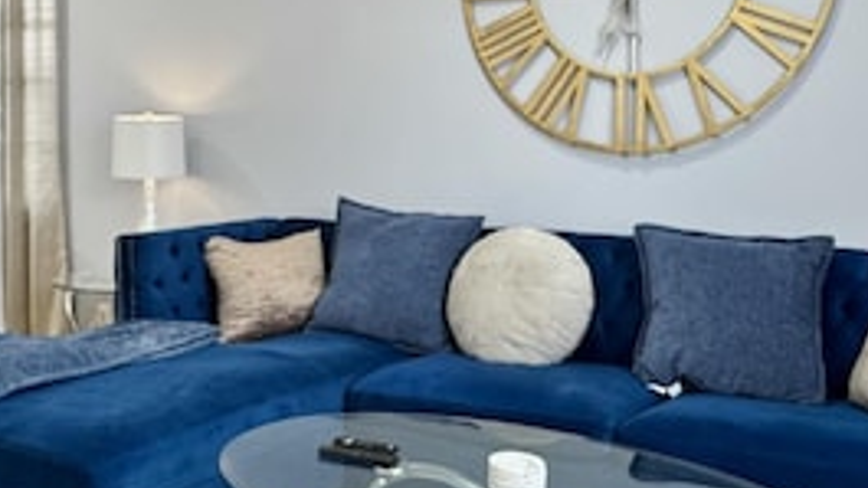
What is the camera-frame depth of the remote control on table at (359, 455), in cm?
224.9
